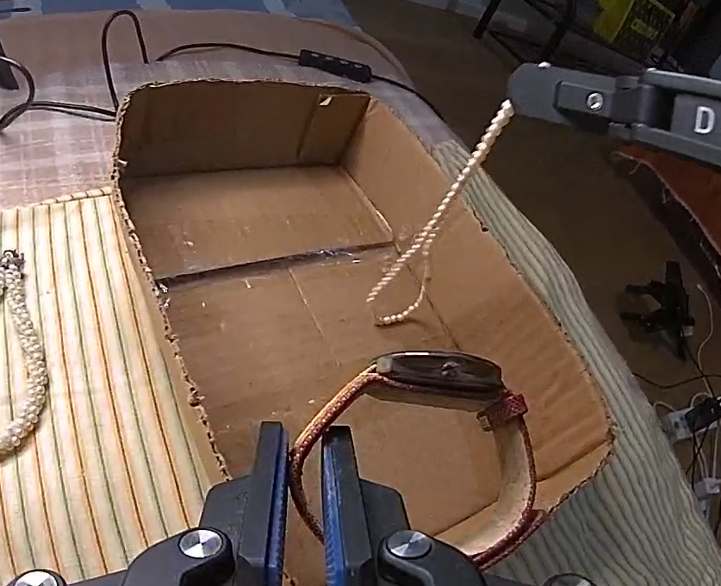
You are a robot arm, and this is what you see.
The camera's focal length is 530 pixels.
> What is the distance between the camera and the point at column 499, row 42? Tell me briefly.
About 1.752 metres.
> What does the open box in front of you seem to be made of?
Brown cardboard
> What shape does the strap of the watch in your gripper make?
The strap curves round into a rounded loop.
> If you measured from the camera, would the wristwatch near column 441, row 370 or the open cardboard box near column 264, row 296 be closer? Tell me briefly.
Should be the wristwatch.
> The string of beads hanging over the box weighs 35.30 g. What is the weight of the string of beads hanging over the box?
35.30 g
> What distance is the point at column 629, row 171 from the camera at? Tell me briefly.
Close to 1.489 metres.
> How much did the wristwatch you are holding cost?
Can't tell from the photo
